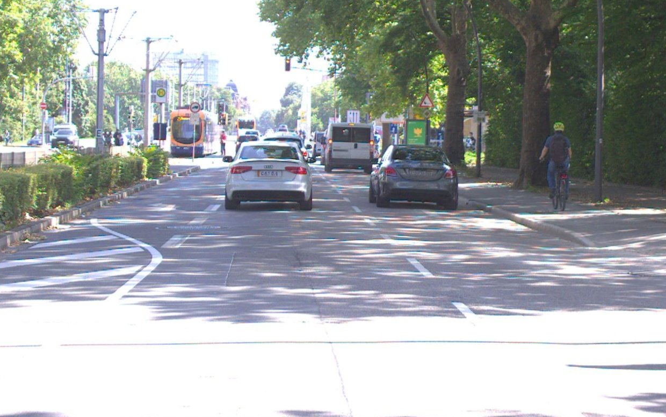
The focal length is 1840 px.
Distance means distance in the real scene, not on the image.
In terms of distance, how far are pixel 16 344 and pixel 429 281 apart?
7.14 meters

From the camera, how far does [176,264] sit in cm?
2189

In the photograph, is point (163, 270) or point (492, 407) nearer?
point (492, 407)

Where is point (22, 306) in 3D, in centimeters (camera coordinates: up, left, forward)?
(-89, 284, 1683)

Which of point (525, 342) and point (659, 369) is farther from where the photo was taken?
point (525, 342)

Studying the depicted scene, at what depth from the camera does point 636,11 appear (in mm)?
44938

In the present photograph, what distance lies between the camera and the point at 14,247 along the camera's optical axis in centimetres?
2503

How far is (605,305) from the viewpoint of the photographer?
57.9 feet

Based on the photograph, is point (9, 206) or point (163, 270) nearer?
point (163, 270)

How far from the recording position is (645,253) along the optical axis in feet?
85.8

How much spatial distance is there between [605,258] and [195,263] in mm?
5784

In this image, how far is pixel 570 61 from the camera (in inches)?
2553

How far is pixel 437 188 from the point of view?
4004cm

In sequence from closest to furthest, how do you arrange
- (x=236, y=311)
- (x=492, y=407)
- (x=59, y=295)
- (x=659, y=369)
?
(x=492, y=407)
(x=659, y=369)
(x=236, y=311)
(x=59, y=295)

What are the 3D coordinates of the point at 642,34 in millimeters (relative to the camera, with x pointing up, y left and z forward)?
(4165, -7461, 44296)

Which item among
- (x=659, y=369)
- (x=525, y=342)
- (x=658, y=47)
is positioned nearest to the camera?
(x=659, y=369)

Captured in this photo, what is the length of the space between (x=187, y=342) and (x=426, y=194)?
2662cm

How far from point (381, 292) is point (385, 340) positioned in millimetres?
4223

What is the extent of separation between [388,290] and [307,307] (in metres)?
2.07

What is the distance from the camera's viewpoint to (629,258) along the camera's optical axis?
24.6 metres

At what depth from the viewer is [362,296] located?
59.1 ft

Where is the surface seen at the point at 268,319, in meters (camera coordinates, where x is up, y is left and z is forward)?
(-0.93, 0.55, 15.51)

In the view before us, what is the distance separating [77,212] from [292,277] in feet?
48.7
